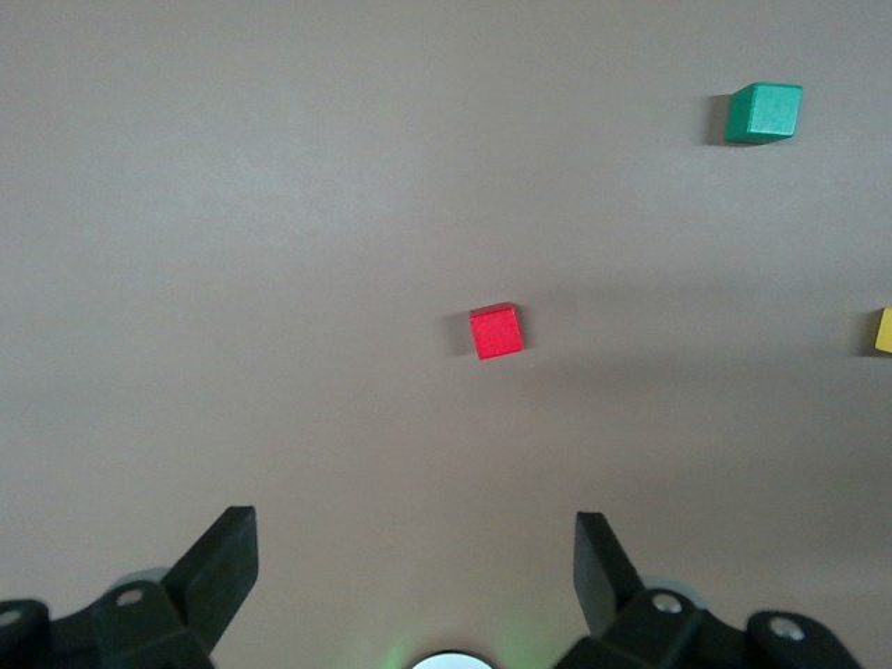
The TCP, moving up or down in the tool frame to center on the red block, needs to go 43mm up.
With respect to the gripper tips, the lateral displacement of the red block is 57mm right.
